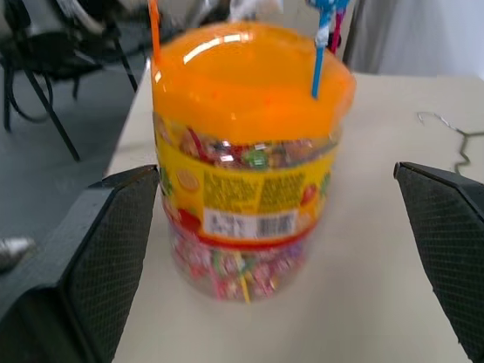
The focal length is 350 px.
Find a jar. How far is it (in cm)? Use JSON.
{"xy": [247, 142], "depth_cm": 18.7}
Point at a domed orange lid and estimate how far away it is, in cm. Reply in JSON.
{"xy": [255, 92], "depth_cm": 18.7}
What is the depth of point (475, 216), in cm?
6.7
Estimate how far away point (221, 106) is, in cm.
18.0
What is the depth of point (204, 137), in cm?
18.8
